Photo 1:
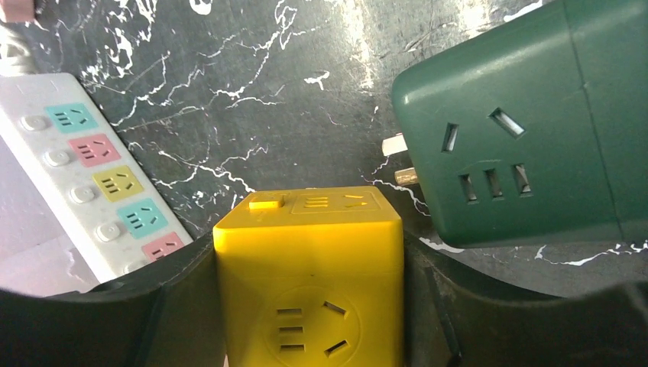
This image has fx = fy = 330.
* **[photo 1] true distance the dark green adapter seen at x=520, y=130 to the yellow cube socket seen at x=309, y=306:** 7 cm
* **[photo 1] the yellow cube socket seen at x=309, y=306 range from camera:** 10 cm
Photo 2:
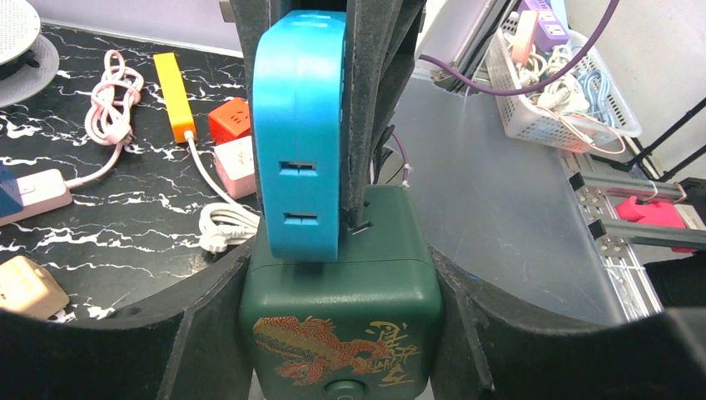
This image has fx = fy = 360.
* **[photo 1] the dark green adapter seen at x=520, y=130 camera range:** 8 cm
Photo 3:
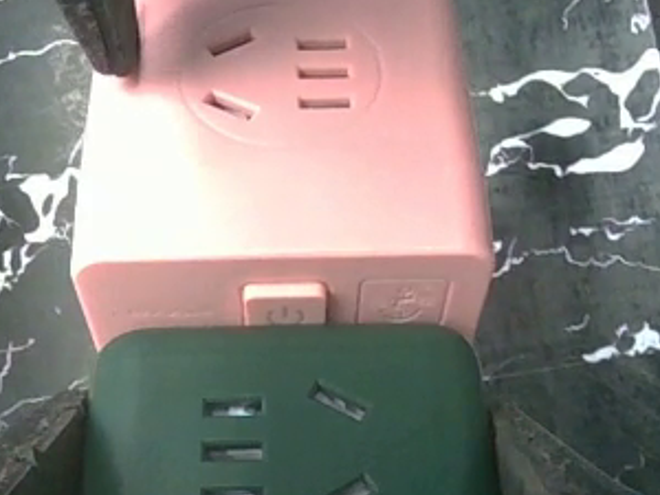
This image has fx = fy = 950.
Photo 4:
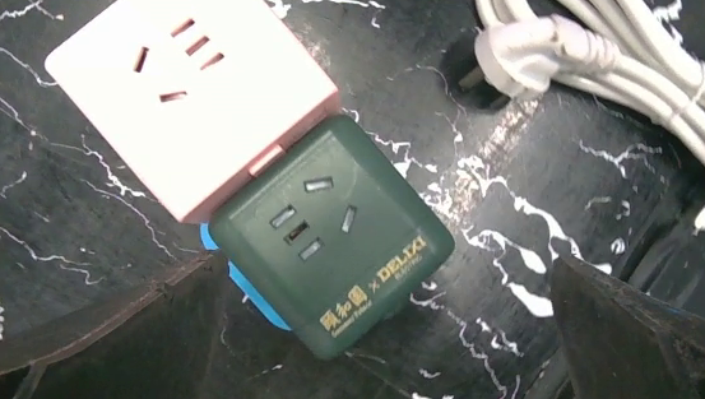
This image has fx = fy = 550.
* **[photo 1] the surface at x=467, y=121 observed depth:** 8 cm
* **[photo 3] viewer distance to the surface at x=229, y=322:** 14 cm
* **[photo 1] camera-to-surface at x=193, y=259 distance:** 10 cm
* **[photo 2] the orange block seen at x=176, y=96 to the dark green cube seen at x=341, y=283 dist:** 54 cm
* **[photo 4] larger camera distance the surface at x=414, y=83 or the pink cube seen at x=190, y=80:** The surface at x=414, y=83
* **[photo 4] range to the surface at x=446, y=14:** 24 cm
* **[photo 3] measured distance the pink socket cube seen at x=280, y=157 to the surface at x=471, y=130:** 3 cm
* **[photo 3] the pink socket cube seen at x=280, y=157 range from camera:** 14 cm
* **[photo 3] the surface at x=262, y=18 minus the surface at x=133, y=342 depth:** 2 cm
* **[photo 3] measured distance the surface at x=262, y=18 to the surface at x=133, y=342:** 6 cm
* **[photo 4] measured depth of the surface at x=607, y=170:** 25 cm
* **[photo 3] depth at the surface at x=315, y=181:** 13 cm
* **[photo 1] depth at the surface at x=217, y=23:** 20 cm
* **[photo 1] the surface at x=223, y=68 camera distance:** 21 cm
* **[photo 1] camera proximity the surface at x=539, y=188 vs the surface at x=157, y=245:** The surface at x=539, y=188
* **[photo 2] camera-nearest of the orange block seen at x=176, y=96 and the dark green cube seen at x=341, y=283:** The dark green cube
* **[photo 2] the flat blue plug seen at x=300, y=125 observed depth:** 7 cm
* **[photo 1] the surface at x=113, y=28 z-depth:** 27 cm
